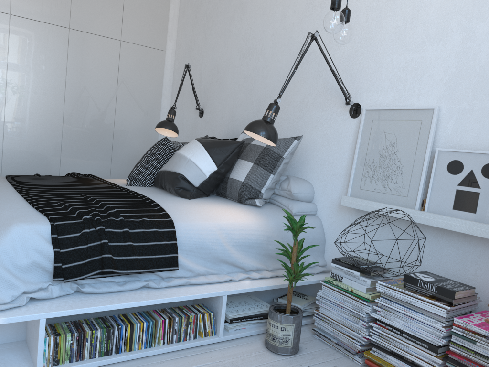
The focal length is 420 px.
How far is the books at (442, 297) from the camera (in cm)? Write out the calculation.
Edge pixels: (404, 287), (477, 298)
Real span ≈ 32.0 cm
Span in pixels = sqrt((477 - 404)^2 + (298 - 287)^2) = 74 px
Depth = focal length * real span / span in pixels = 420 * 32.0 / 74 = 181.6 cm
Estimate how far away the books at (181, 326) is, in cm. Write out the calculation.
Edge pixels: (175, 307), (181, 341)
Real span ≈ 17.1 cm
Span in pixels = sqrt((181 - 175)^2 + (341 - 307)^2) = 35 px
Depth = focal length * real span / span in pixels = 420 * 17.1 / 35 = 205.2 cm
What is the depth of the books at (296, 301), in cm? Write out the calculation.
Edge pixels: (278, 298), (310, 307)
Real span ≈ 20.1 cm
Span in pixels = sqrt((310 - 278)^2 + (307 - 298)^2) = 33 px
Depth = focal length * real span / span in pixels = 420 * 20.1 / 33 = 255.8 cm
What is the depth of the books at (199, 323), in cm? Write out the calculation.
Edge pixels: (191, 305), (203, 337)
Real span ≈ 17.0 cm
Span in pixels = sqrt((203 - 191)^2 + (337 - 305)^2) = 34 px
Depth = focal length * real span / span in pixels = 420 * 17.0 / 34 = 210.0 cm
